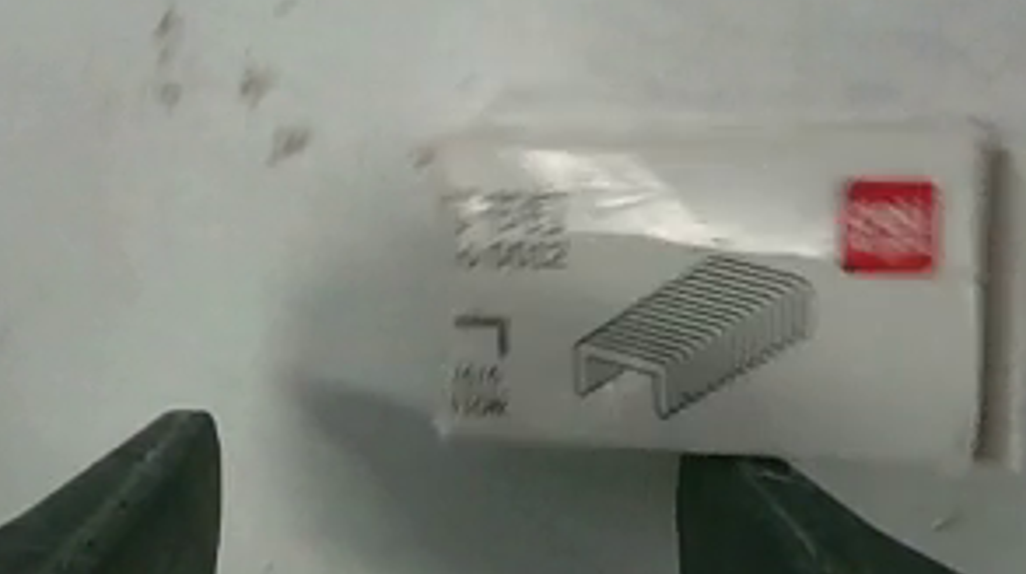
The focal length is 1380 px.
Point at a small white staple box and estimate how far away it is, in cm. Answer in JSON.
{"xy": [719, 281], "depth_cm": 12.7}
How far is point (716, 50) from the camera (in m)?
0.137
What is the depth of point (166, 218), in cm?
16.4
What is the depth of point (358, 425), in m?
0.164
